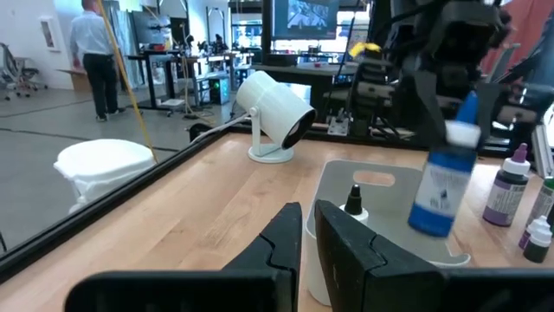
If a sensor reports each object's distance from the lens in meters, which reading would be lower, the bottle located at (511, 181) or the white cap located at (462, 131)? the white cap
Should the camera pan left to bring the bottle located at (511, 181) to the centre of the shot? no
In a depth map where nearer surfaces are rendered brighter, which of the white cap located at (462, 131) or the bottle located at (511, 181) would appear brighter? the white cap
For the longest reach from an image edge to the bottle located at (511, 181), should the arm enter from the right or left edge? left
